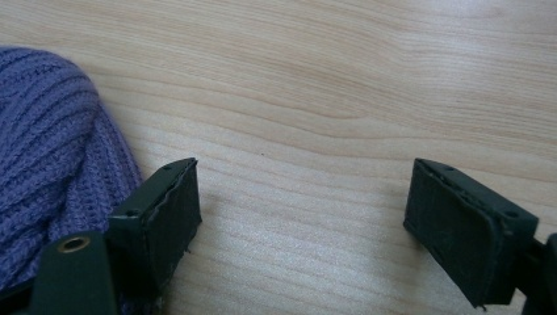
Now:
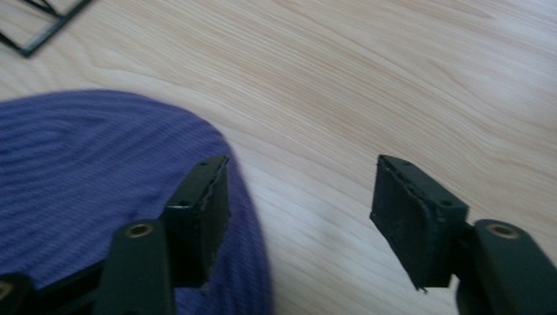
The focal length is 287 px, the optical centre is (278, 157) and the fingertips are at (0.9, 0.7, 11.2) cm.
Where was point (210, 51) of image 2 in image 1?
[80, 9]
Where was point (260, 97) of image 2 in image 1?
[141, 41]
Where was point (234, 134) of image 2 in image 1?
[106, 80]
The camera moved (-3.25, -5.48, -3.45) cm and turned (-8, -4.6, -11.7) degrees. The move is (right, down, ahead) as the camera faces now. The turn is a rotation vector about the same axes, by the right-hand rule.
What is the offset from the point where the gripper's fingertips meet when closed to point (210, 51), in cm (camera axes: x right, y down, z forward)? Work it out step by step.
Same point in image 1: (80, 9)
Lens distortion: small
Without the rotation = (80, 9) rotated by (8, 4.6, 11.7) degrees = (134, -75)
Parallax in y = -75 - 51 = -126 px
Pixels from centre = -75 - 157 = -232 px
Depth = (focal length × move down - pixels from centre × move ahead) / parallax = (287 × (-5.48) - (-232) × (-3.45)) / (-126) = (-1572.76 - 800.4) / (-126) = -2373.16 / (-126) = 18.8 cm
Right of the camera = (x - centre x) × depth / focal length = (210 - 278) × 18.8 / 287 = -4.5 cm
Down from the camera = (y - centre y) × depth / focal length = (51 - 157) × 18.8 / 287 = -6.9 cm
From the fingertips = (right, down, depth) - fingertips = (-4.5, -6.9, 18.8) - (0.9, 0.7, 11.2) = (-5.4, -7.6, 7.6) cm
Between the fingers? no
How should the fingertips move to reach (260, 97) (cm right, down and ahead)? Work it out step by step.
Same point in image 1: (141, 41)
Lens distortion: small
Without the rotation = (141, 41) rotated by (8, 4.6, 11.7) degrees = (190, -29)
Parallax in y = -29 - 97 = -126 px
Pixels from centre = -29 - 157 = -186 px
Depth = (focal length × move down - pixels from centre × move ahead) / parallax = (287 × (-5.48) - (-186) × (-3.45)) / (-126) = (-1572.76 - 641.7) / (-126) = -2214.46 / (-126) = 17.6 cm
Right of the camera = (x - centre x) × depth / focal length = (260 - 278) × 17.6 / 287 = -1.1 cm
Down from the camera = (y - centre y) × depth / focal length = (97 - 157) × 17.6 / 287 = -3.7 cm
From the fingertips = (right, down, depth) - fingertips = (-1.1, -3.7, 17.6) - (0.9, 0.7, 11.2) = (-2.0, -4.4, 6.4) cm
Between the fingers? no
